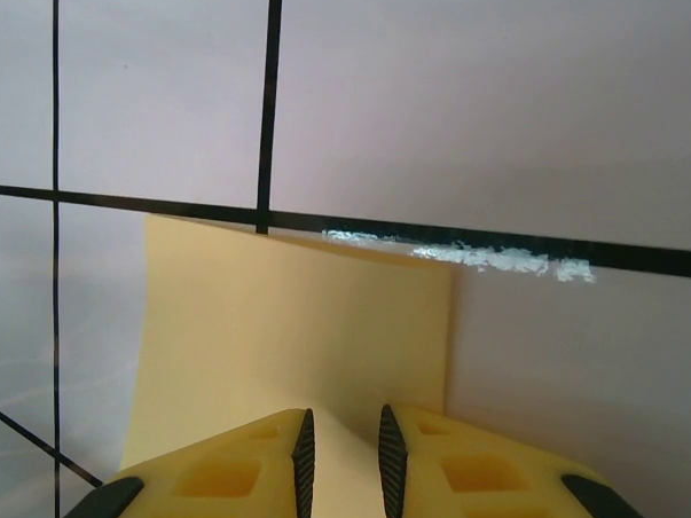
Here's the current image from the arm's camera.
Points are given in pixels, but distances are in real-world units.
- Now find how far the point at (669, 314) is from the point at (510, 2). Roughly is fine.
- 6 cm
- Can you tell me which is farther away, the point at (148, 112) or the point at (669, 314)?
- the point at (148, 112)
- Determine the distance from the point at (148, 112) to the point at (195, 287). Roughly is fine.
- 5 cm
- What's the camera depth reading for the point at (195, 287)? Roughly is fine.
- 12 cm
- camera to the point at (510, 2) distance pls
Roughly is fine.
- 8 cm
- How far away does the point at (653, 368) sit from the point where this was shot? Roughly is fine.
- 7 cm
